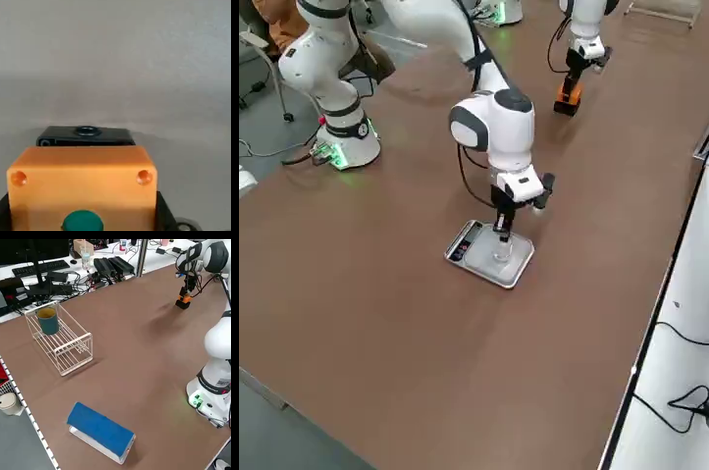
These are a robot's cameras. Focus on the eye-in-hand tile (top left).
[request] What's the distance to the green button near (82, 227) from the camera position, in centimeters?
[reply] 11.8 centimeters.
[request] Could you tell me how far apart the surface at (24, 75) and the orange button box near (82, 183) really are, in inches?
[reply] 4.3 inches.
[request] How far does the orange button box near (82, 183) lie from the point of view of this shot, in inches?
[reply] 4.5 inches.
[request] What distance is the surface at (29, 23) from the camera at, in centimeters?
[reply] 17.4 centimeters.
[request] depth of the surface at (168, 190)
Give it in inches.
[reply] 8.2 inches.
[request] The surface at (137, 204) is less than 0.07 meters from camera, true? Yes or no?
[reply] No.
